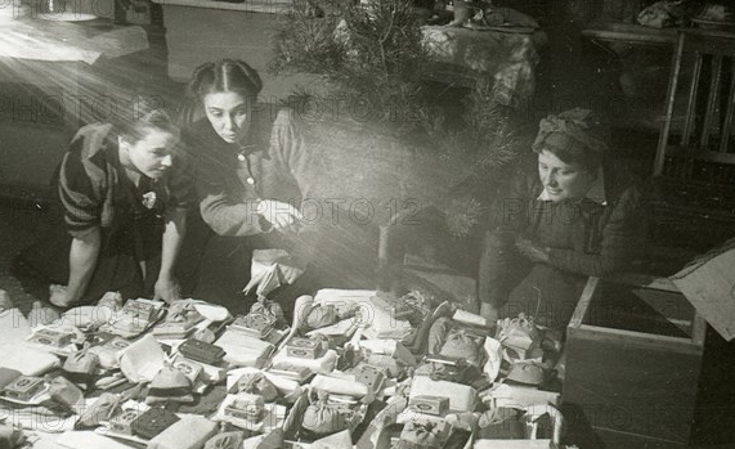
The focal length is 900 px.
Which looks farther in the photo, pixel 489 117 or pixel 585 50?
pixel 585 50

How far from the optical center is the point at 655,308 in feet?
11.0

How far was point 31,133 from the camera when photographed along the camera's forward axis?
3.45m

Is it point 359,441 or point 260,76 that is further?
point 260,76

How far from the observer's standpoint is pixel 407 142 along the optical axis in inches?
127

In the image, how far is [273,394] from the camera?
3.02 metres

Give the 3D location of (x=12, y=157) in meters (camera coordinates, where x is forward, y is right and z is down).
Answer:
(3.48, -1.38, -0.26)

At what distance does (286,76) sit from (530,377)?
1.43 meters

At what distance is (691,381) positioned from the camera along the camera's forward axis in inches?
119

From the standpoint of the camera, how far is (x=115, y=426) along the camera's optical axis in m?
2.84

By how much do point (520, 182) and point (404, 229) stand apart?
49 centimetres

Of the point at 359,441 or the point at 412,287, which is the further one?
the point at 412,287

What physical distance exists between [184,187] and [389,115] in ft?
2.87

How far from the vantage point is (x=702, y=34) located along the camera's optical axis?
11.6 feet

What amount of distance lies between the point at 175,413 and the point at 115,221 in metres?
0.86

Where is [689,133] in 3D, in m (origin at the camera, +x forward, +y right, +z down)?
(3.53, 1.27, -0.36)

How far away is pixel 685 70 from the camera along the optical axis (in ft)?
12.4

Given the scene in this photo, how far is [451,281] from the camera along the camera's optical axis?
11.8 feet

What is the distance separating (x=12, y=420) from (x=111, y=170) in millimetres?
967

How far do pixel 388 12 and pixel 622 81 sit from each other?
1.25m

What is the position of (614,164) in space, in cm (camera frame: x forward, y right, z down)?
(325, 90, -22)
